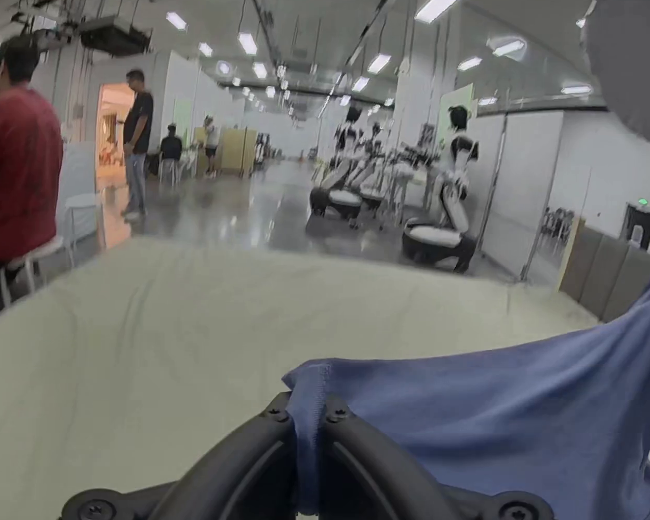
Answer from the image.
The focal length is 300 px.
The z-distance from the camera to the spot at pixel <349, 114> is 382.5 centimeters.
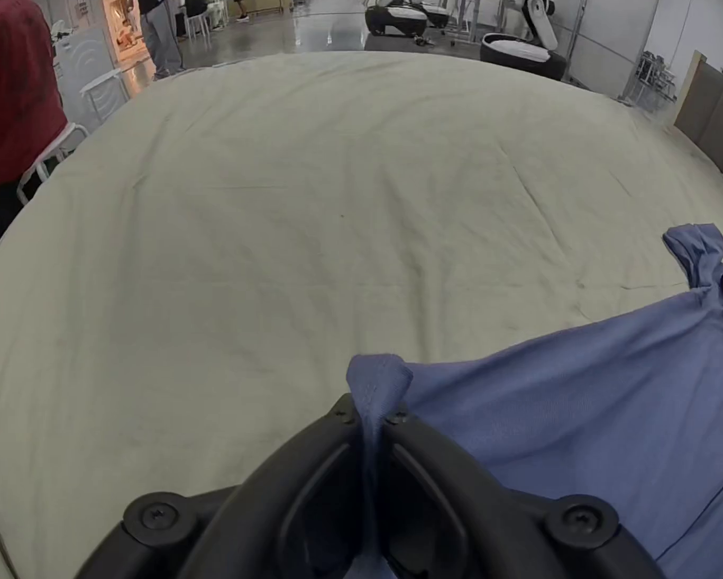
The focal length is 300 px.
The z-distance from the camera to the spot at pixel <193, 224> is 26.5 centimeters.
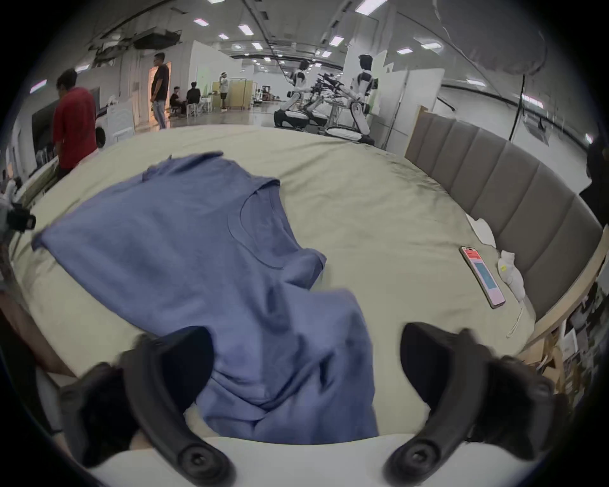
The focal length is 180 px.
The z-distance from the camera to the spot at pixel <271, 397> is 11.2 centimeters.
